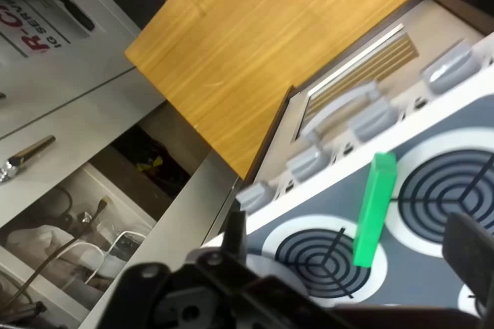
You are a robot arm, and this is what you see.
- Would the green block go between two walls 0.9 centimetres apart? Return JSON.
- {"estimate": false}
